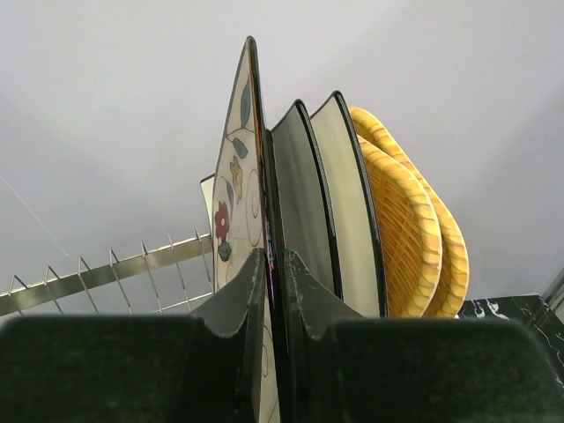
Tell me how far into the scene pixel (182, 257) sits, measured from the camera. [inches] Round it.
That's 16 inches.
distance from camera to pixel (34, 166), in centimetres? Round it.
About 46 centimetres.
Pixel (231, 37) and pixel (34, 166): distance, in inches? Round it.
Approximately 12 inches.
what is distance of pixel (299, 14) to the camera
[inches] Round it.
I'd say 15 inches.
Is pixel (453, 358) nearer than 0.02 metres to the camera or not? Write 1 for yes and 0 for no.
0
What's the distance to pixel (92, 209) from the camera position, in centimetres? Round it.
51 centimetres.
